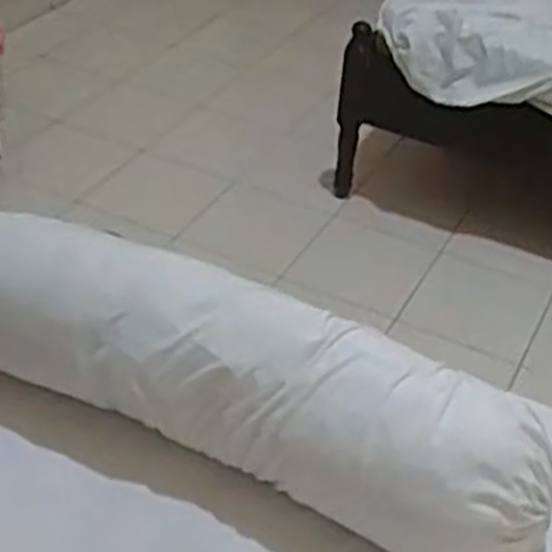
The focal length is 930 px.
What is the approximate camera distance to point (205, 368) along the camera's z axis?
3.413 ft

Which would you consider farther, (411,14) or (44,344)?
(411,14)

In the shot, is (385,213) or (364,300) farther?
(385,213)

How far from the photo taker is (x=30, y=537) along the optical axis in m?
1.051

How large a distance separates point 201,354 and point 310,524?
225mm

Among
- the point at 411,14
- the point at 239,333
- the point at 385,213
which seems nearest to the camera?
the point at 239,333

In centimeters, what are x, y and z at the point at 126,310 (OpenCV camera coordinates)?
(-16.9, 3.9, 106.6)

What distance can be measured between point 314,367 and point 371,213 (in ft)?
4.738

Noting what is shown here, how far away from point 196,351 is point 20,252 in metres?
0.265

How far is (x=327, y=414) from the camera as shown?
99.8cm

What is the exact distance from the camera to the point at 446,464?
37.79 inches

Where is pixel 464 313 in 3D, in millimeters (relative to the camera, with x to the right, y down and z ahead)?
(433, 86, 2113)

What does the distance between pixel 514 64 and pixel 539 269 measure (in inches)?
19.86

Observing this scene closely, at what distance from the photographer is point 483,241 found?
7.753ft

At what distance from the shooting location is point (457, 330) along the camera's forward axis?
207.1cm

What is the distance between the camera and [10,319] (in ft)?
3.671

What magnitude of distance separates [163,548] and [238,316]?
274 millimetres

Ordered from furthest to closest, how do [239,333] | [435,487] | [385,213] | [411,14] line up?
[385,213], [411,14], [239,333], [435,487]

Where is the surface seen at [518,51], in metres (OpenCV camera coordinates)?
(0.546, -0.505, 2.073)

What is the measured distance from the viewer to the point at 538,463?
961 millimetres

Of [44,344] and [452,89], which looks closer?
[44,344]

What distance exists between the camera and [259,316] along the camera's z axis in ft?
3.458

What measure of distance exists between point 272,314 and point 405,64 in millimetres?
1264
